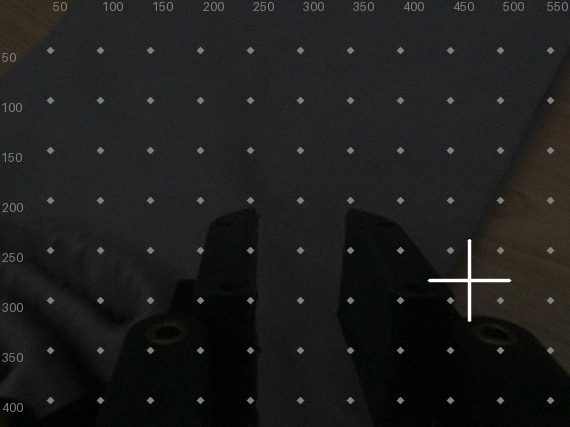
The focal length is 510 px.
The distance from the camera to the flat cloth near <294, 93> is 21.1 cm.
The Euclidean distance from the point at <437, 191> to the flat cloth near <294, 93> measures 7.3 cm.
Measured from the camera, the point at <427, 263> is 8.3 cm away.
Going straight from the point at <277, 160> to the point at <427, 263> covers 11.4 cm.
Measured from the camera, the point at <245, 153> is 19.4 cm away.
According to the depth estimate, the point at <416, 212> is 17.1 cm from the camera.
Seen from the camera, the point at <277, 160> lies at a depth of 19.1 cm.
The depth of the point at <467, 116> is 19.2 cm.
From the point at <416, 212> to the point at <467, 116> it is 4.8 cm.
